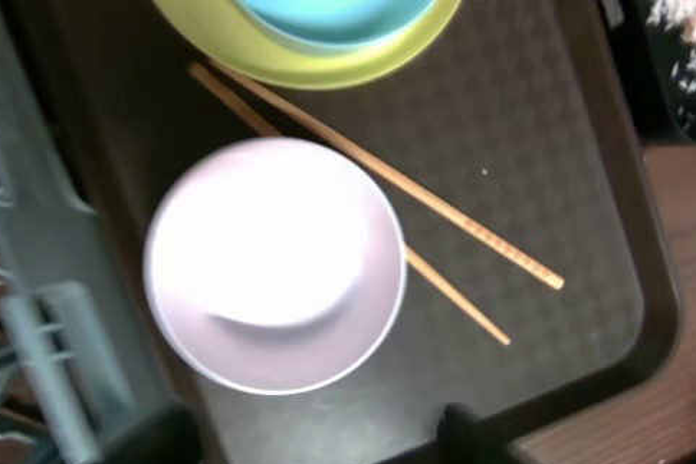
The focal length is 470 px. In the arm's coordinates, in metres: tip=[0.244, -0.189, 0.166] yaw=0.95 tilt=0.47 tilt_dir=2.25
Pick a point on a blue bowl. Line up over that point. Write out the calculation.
Blue bowl: at (319, 26)
Spot straight below the gripper: (273, 315)
Error right in the picture ≈ 0.023 m
Error up in the picture ≈ 0.162 m
Picture right, in the arm's axes = (cos(yaw), sin(yaw)) = (cos(0.95), sin(0.95)) = (0.582, 0.813)
Picture up, in the arm's axes = (-sin(yaw), cos(yaw)) = (-0.813, 0.582)
Move = error right * picture right + error up * picture up = 0.023 * (0.582, 0.813) + 0.162 * (-0.813, 0.582) = (-0.118, 0.113) m
Goal = tip + move = (0.244, -0.189) + (-0.118, 0.113) = (0.126, -0.076) m
Distance to move = sqrt((-0.118)^2 + 0.113^2) = 0.163 m
Lined up to begin with (within 0.02 m)? 0.163 >= 0.02, so no
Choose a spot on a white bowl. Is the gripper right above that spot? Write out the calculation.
White bowl: at (275, 270)
Spot straight below the gripper: (273, 315)
Error right in the picture ≈ 0.001 m
Error up in the picture ≈ 0.026 m
Picture right, in the arm's axes = (cos(yaw), sin(yaw)) = (cos(0.95), sin(0.95)) = (0.582, 0.813)
Picture up, in the arm's axes = (-sin(yaw), cos(yaw)) = (-0.813, 0.582)
Move = error right * picture right + error up * picture up = 0.001 * (0.582, 0.813) + 0.026 * (-0.813, 0.582) = (-0.021, 0.016) m
Goal = tip + move = (0.244, -0.189) + (-0.021, 0.016) = (0.223, -0.173) m
Distance to move = sqrt((-0.021)^2 + 0.016^2) = 0.026 m
Lined up (within 0.02 m)? 0.026 >= 0.02, so no
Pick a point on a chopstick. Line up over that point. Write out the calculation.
Chopstick: at (317, 127)
Spot straight below the gripper: (273, 315)
Error right in the picture ≈ 0.023 m
Error up in the picture ≈ 0.106 m
Picture right, in the arm's axes = (cos(yaw), sin(yaw)) = (cos(0.95), sin(0.95)) = (0.582, 0.813)
Picture up, in the arm's axes = (-sin(yaw), cos(yaw)) = (-0.813, 0.582)
Move = error right * picture right + error up * picture up = 0.023 * (0.582, 0.813) + 0.106 * (-0.813, 0.582) = (-0.073, 0.080) m
Goal = tip + move = (0.244, -0.189) + (-0.073, 0.080) = (0.171, -0.109) m
Distance to move = sqrt((-0.073)^2 + 0.080^2) = 0.108 m
Lined up to begin with (within 0.02 m)? 0.108 >= 0.02, so no
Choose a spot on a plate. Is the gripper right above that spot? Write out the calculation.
Plate: at (212, 22)
Spot straight below the gripper: (273, 315)
Error right in the picture ≈ -0.035 m
Error up in the picture ≈ 0.159 m
Picture right, in the arm's axes = (cos(yaw), sin(yaw)) = (cos(0.95), sin(0.95)) = (0.582, 0.813)
Picture up, in the arm's axes = (-sin(yaw), cos(yaw)) = (-0.813, 0.582)
Move = error right * picture right + error up * picture up = -0.035 * (0.582, 0.813) + 0.159 * (-0.813, 0.582) = (-0.150, 0.064) m
Goal = tip + move = (0.244, -0.189) + (-0.150, 0.064) = (0.094, -0.125) m
Distance to move = sqrt((-0.150)^2 + 0.064^2) = 0.163 m
Lined up (within 0.02 m)? 0.163 >= 0.02, so no
